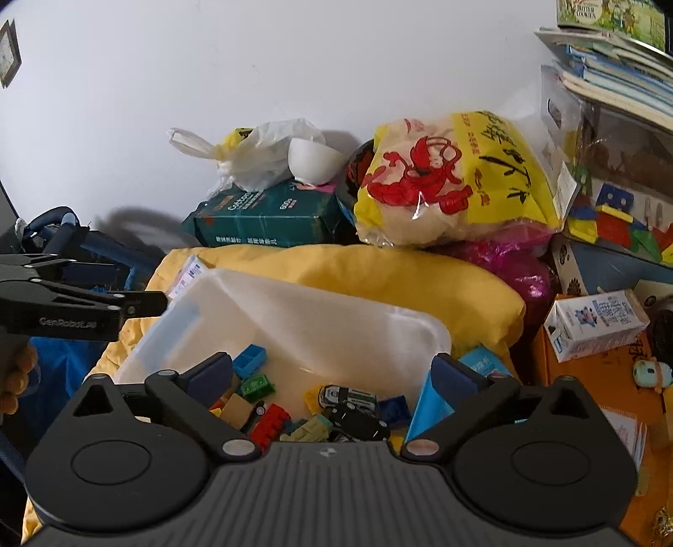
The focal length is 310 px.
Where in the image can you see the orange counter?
(597,370)

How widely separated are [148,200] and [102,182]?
0.24 m

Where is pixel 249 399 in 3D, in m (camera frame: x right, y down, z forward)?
(-0.102, 0.142, 0.351)

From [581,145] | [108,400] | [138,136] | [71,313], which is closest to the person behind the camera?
[108,400]

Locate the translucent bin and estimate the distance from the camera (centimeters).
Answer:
[294, 320], 32.4 centimeters

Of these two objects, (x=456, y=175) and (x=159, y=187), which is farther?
(x=159, y=187)

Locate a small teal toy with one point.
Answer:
[652,373]

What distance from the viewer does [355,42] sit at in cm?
41.3

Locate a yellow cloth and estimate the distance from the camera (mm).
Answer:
(420, 277), 363 mm

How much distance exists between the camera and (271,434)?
0.31m

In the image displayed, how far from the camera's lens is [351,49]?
424mm

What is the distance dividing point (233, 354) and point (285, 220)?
0.22 metres

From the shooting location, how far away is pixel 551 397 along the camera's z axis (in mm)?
66

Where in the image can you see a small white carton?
[594, 324]

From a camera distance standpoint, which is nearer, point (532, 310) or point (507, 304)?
point (507, 304)

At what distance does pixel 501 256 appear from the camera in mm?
365

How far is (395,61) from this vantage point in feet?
1.38

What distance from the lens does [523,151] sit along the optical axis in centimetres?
33.7

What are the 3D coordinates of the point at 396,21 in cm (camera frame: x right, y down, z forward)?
(10.0, -41.8, 36.6)

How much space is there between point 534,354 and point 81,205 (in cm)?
153.3

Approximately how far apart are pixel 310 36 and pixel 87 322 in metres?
0.55

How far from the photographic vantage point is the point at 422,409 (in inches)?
7.31
